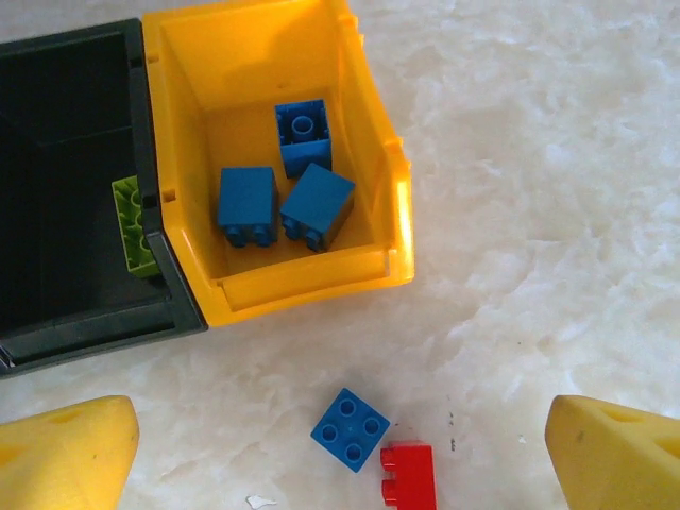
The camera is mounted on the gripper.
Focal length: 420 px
Should the gripper move down or up in the image to stay away from the yellow bin located at (227, 61)? -> Down
Determine whether a 70 mm forward translation of the gripper moves the fingertips beyond the point level with the blue lego located at (249, 196). -> No
On the screen, to get to the blue lego located at (249, 196), which vertical direction does the small blue brick located at (351, 429) need to take? -> Up
Which way should the gripper move sideways to line up with the blue lego located at (249, 196), left or right? -> Left
Quick question: if the gripper goes left, does it move toward the yellow bin located at (227, 61)? -> Yes
If the yellow bin located at (227, 61) were picked up and set down at the small blue brick located at (351, 429), which way would it have moved across the image: left or right? -> Right
